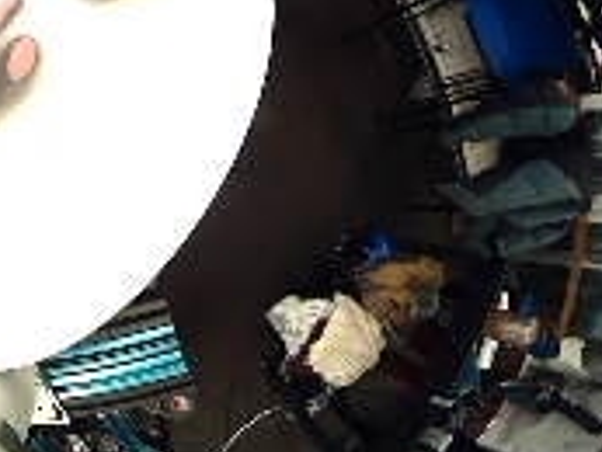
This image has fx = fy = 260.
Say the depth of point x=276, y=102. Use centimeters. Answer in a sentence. The range from the camera to point x=276, y=102 is 113.0 cm.
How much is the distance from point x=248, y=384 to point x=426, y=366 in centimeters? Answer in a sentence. The Euclidean distance from point x=248, y=384 to point x=426, y=366 measures 92.7 cm.
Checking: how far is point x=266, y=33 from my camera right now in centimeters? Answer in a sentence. Point x=266, y=33 lies at roughly 30.2 cm from the camera.
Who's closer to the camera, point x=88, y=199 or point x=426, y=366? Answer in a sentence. When point x=88, y=199 and point x=426, y=366 are compared by distance to the camera, the closer is point x=88, y=199.
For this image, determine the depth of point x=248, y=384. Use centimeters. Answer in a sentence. The picture puts point x=248, y=384 at a depth of 125.3 cm.
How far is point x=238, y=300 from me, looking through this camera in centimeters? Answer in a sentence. The depth of point x=238, y=300 is 116.0 cm.
